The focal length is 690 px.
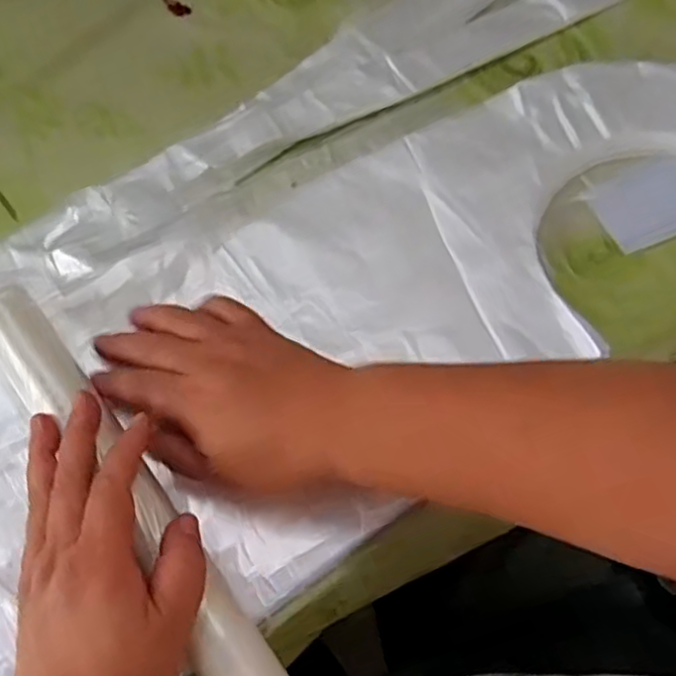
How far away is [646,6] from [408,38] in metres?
0.20

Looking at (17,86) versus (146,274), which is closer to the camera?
(146,274)

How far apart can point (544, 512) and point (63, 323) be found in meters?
0.31

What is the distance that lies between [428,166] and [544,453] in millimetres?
256

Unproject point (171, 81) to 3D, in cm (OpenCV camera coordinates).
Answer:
(-13.8, -20.3, 55.1)

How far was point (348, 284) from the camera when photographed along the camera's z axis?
46.6 cm

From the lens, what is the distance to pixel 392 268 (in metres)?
0.47

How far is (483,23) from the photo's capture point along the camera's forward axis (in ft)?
1.97

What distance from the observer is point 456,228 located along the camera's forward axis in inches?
19.30

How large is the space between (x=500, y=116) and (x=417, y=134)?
6.2cm

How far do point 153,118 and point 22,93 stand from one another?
113mm

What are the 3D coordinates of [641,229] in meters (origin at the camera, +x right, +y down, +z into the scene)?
(0.200, -0.071, 0.517)

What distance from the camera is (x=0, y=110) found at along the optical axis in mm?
525

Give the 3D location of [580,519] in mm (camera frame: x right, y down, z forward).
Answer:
(105, 83, 325)

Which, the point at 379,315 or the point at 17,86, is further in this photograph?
the point at 17,86

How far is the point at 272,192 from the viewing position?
1.592 feet

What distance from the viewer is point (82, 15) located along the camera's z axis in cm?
58.2

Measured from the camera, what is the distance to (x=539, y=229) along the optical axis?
1.692 ft

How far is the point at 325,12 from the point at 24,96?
0.26 meters

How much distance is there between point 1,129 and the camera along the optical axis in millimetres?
516
